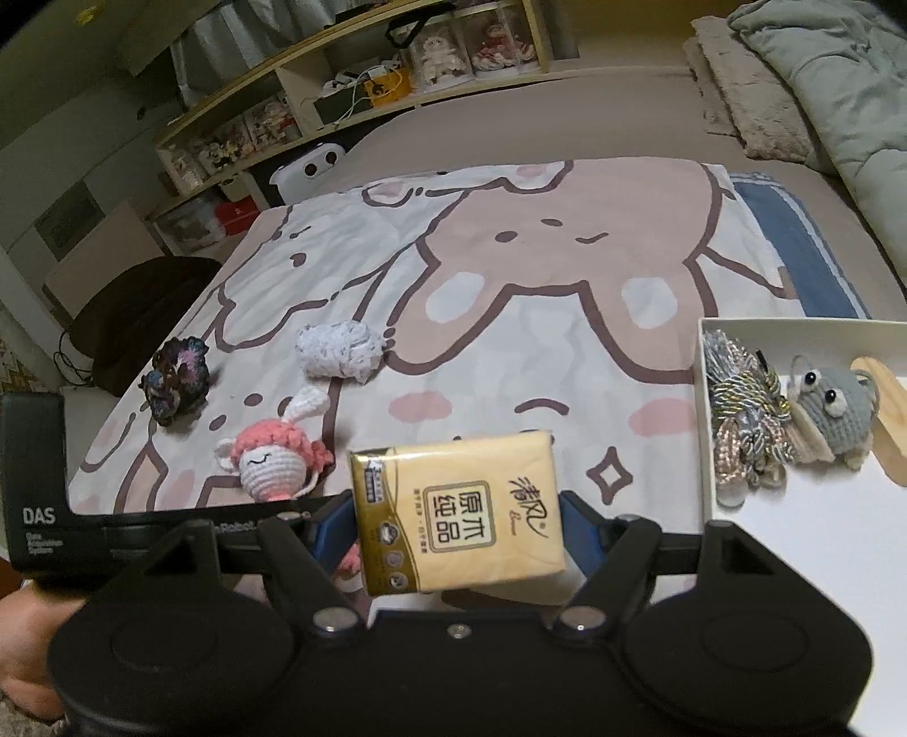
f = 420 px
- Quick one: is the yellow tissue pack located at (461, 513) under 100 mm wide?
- Yes
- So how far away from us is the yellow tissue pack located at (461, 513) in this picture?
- 4.8 in
